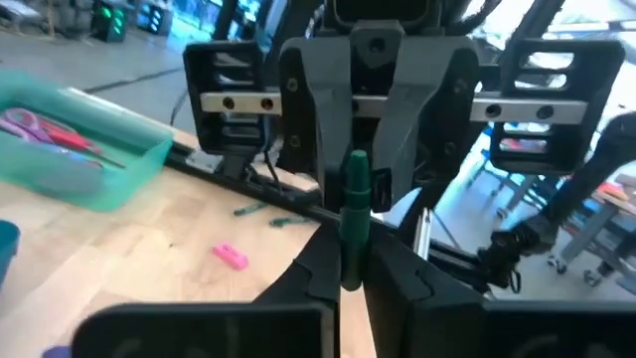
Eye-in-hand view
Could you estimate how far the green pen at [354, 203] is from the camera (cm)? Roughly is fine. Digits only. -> 8
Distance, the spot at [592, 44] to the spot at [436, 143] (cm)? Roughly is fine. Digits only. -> 7
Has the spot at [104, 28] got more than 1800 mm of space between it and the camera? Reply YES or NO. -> YES
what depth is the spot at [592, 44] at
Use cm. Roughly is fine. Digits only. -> 12
